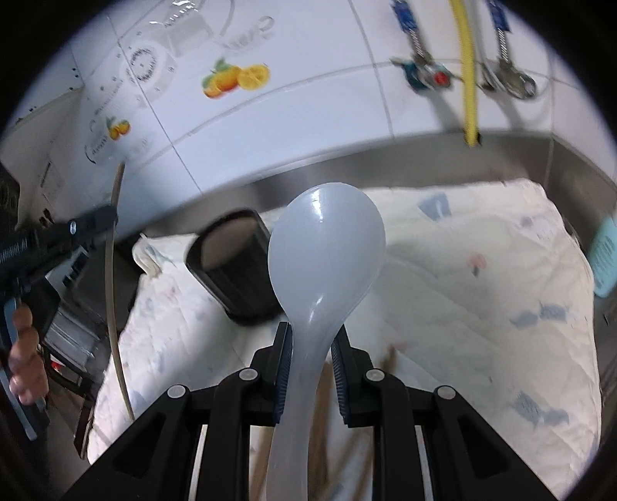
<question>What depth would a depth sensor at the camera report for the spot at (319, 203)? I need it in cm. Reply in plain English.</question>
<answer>The spot at (319, 203) is at a depth of 15.8 centimetres.</answer>
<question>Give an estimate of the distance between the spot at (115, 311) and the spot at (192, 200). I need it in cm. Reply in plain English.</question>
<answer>The 3D distance between the spot at (115, 311) and the spot at (192, 200) comes to 30.3 centimetres.</answer>
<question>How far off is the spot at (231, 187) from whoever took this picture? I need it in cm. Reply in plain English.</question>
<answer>The distance from the camera to the spot at (231, 187) is 34.5 centimetres.</answer>
